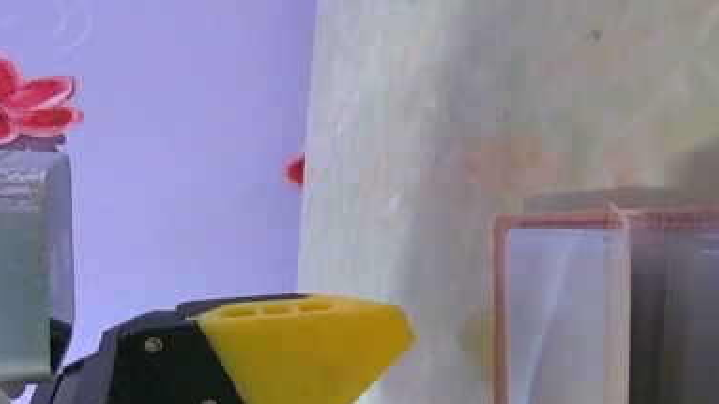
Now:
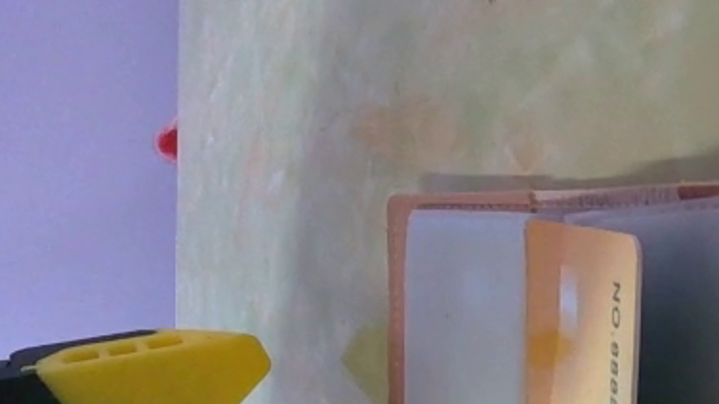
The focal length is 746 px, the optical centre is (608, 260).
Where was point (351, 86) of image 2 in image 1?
[465, 117]
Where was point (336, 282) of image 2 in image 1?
[442, 299]
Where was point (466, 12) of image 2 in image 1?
[573, 48]
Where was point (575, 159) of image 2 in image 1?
[669, 181]
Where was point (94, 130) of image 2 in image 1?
[233, 158]
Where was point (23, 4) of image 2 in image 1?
[183, 47]
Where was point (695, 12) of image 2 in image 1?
out of view
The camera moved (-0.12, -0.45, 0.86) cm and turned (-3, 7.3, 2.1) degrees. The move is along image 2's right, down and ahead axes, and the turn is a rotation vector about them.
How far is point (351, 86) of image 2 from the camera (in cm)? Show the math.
In image 1: (465, 117)
Lens distortion: small
With the camera's turn undone = (465, 117) rotated by (3, -7.3, -2.1) degrees = (355, 78)
Shift in y = 78 - 86 = -8 px, too small to triangulate
Depth ≈ 22.8 cm
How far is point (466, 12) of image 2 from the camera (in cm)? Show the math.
In image 1: (573, 48)
Lens distortion: small
With the camera's turn undone = (573, 48) rotated by (3, -7.3, -2.1) degrees = (466, 5)
Shift in y = 5 - 12 = -7 px, too small to triangulate
Depth ≈ 16.6 cm
